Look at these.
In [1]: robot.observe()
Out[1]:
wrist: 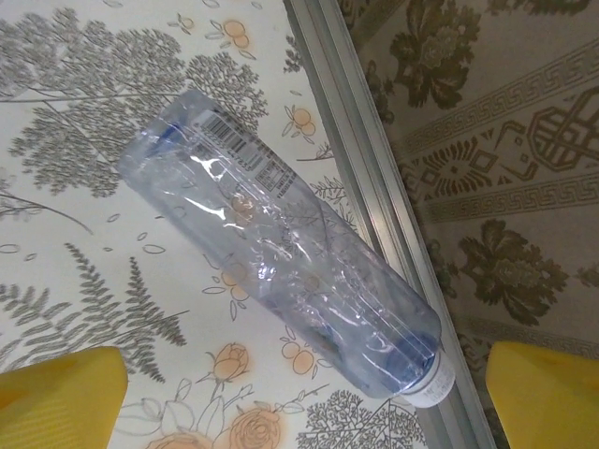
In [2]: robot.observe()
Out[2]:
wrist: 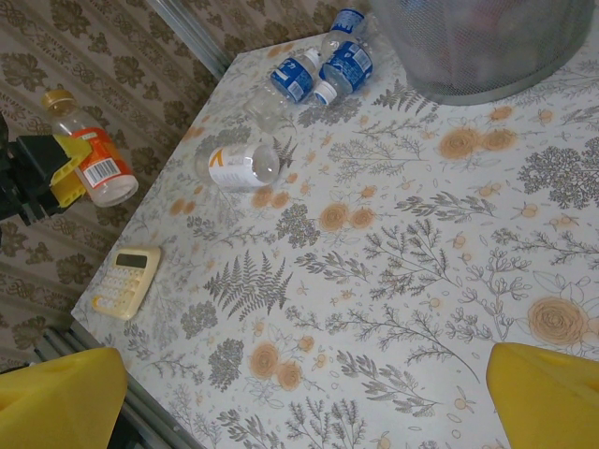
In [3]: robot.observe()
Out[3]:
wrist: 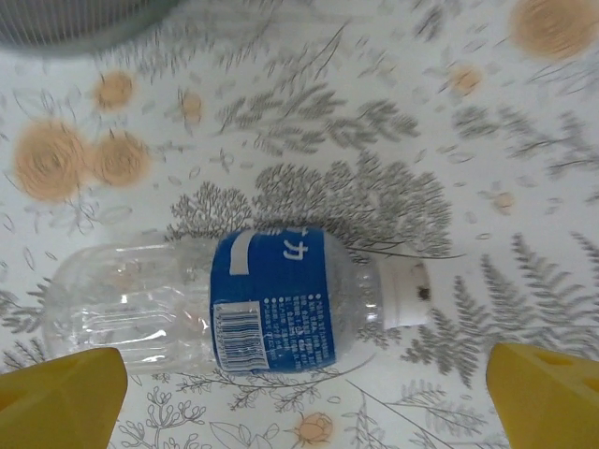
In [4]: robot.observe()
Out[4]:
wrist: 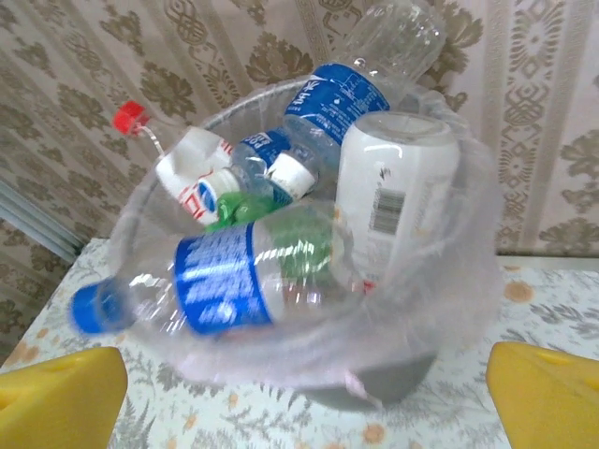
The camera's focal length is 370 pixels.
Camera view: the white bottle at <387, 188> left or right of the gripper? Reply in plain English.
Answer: The lateral correction needed for the white bottle at <387, 188> is to the right.
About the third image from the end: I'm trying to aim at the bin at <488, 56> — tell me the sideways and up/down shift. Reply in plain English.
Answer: The end effector points straight at the bin at <488, 56> after shifting 197 mm to the right and 71 mm up.
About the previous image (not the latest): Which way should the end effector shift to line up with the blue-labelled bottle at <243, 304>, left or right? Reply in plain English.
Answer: To center on the blue-labelled bottle at <243, 304>, the arm must translate left.
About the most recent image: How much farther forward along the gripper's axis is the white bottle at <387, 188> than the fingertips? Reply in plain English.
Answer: Only counting the approach direction, the white bottle at <387, 188> is forward of the fingertip plane by 121 mm.
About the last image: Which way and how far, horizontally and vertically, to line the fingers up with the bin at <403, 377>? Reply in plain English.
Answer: Centering the claw on the bin at <403, 377> means moving it 99 mm to the right and 212 mm down.
